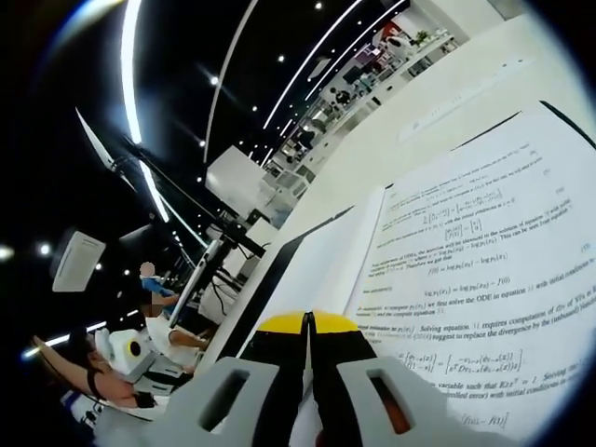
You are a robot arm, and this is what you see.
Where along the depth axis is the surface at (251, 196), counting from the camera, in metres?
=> 4.23 m
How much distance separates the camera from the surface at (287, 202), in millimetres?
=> 3679 mm
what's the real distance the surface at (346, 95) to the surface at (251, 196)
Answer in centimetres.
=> 383 cm
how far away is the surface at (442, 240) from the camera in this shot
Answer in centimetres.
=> 9 cm
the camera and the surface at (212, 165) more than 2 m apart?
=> yes
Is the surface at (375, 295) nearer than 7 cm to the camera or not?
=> no
